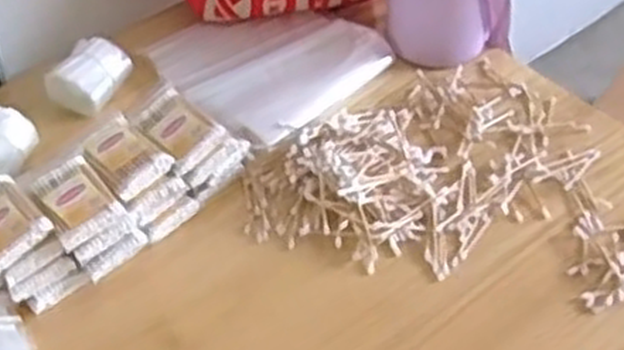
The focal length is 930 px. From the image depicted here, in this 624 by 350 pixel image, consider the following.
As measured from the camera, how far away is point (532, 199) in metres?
0.85

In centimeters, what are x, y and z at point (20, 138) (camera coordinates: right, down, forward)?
(-27.2, -3.4, 86.4)

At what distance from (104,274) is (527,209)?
37.5 cm

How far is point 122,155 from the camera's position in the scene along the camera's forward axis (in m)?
0.79

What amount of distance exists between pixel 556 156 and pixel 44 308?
1.597 ft

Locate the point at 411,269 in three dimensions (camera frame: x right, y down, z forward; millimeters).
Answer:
(83, 80, 790)

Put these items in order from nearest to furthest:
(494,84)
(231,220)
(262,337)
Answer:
(262,337)
(231,220)
(494,84)

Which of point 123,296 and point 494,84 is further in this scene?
point 494,84

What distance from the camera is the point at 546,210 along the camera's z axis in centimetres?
83.9

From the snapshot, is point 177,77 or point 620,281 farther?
point 177,77

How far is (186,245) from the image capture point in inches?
31.82

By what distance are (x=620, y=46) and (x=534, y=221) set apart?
1.12 m

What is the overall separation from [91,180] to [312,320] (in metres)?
0.22

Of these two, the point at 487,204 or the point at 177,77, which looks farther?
the point at 177,77

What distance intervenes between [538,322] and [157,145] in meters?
0.35

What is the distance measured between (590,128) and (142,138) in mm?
436

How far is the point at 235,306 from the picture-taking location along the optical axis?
2.493 ft

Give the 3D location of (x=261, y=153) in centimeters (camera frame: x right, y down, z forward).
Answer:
(-4.8, -2.0, 87.2)

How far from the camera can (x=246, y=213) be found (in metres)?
0.83

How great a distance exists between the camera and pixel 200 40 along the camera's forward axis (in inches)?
39.49

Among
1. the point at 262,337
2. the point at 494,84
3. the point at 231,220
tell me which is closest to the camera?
the point at 262,337

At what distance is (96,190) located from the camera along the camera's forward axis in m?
0.76

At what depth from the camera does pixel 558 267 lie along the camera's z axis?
0.80 metres
